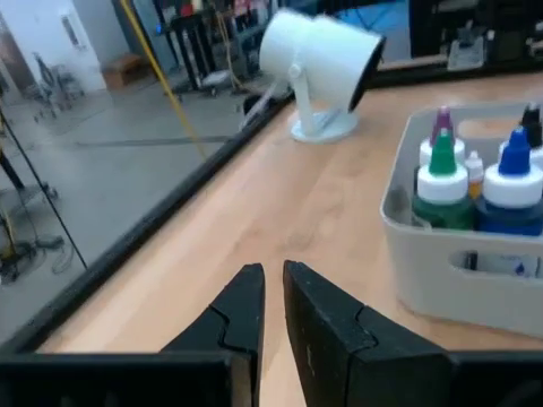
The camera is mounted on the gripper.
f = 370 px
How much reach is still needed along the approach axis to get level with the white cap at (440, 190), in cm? Around 11.6 centimeters forward.
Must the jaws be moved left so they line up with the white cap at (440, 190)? no
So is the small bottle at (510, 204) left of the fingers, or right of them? Right, as far as I can tell.
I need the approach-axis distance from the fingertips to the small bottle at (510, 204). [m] That'd be 0.099 meters.
